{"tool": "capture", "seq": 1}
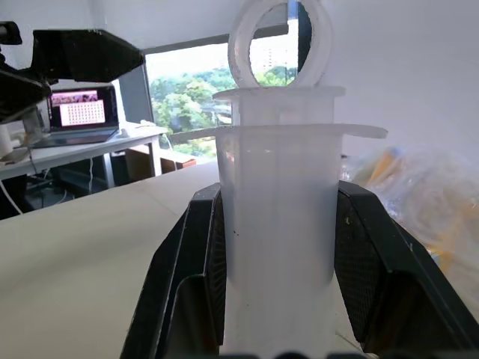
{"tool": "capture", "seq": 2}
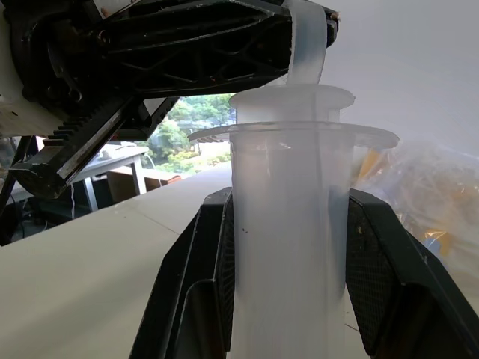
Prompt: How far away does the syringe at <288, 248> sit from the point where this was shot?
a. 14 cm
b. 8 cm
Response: b.

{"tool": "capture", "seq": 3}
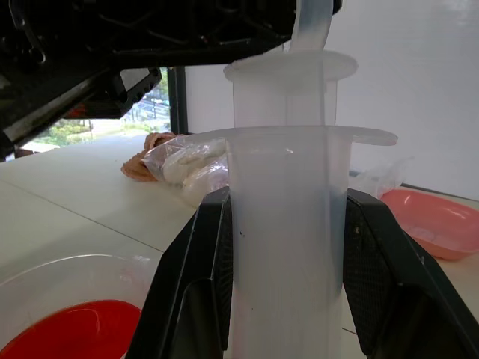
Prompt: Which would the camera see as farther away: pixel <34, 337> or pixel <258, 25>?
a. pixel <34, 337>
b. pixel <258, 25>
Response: a.

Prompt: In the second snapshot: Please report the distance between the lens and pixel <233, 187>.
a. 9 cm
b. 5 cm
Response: a.

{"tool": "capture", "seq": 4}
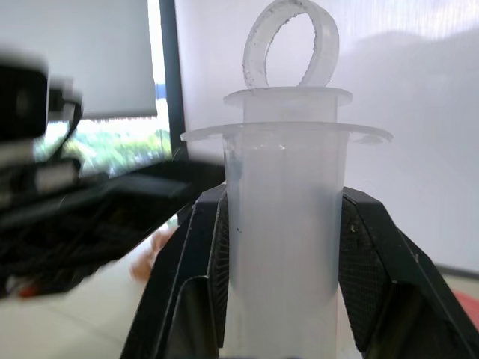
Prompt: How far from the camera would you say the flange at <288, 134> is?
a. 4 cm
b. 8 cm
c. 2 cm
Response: b.

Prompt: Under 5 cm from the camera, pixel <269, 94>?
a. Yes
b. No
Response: b.

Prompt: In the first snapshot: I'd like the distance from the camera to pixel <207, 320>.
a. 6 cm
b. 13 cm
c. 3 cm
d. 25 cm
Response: a.

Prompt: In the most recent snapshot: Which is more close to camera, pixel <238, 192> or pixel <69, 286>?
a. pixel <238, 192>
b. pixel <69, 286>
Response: a.

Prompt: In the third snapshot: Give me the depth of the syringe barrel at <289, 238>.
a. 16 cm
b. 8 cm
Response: b.

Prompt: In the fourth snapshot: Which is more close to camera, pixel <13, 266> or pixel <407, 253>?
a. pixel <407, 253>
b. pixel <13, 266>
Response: a.

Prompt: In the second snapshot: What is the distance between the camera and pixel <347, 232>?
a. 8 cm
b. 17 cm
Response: a.

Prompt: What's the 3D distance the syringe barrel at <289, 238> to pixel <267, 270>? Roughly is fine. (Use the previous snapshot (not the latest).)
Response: 1 cm

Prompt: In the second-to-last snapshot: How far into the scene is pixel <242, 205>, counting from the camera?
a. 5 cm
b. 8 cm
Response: b.

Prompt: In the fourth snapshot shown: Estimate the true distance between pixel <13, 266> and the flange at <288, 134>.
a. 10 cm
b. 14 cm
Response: a.

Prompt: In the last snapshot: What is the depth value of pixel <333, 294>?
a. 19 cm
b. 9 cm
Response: b.

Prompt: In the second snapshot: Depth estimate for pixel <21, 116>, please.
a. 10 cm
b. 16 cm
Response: a.

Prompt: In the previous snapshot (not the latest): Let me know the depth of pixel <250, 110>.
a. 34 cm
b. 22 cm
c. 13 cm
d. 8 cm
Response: d.

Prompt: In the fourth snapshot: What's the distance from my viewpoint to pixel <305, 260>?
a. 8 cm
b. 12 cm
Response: a.

